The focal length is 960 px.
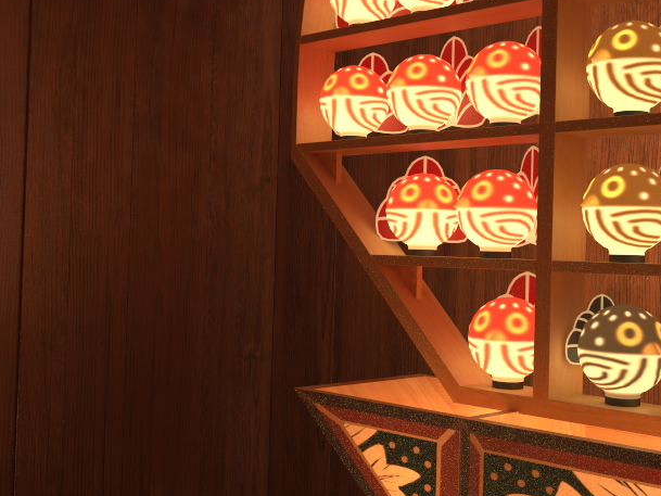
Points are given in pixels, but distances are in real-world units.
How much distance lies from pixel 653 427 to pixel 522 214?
1.34ft

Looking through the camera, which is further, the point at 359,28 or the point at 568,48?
the point at 359,28

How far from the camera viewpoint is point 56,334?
2.45m

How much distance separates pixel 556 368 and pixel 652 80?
47cm

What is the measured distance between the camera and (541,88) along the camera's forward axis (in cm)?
153

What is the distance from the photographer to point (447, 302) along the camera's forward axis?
8.06 feet

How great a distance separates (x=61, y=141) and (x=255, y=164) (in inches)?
25.2

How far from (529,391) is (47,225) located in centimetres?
136

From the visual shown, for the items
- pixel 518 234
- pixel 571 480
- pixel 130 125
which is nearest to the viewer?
pixel 571 480

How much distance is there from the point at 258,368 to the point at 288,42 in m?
1.00

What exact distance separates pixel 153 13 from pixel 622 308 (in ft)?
5.49

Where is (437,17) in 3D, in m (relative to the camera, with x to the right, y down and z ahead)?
(0.19, -0.41, 1.69)

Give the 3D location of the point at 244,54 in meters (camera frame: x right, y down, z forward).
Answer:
(-0.25, -0.58, 2.86)

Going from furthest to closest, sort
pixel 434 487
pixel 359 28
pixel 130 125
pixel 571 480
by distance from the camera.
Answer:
1. pixel 130 125
2. pixel 359 28
3. pixel 434 487
4. pixel 571 480

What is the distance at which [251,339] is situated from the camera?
114 inches

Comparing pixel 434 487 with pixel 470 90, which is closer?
pixel 434 487

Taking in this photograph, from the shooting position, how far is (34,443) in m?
2.41

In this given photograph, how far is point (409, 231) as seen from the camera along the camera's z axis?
1.73 metres

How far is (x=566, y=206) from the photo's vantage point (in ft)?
5.02

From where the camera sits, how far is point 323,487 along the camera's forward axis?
9.10ft

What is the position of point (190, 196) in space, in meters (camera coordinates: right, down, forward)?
(-0.40, -0.15, 2.73)

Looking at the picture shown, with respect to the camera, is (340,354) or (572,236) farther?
(340,354)

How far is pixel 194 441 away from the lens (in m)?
2.76
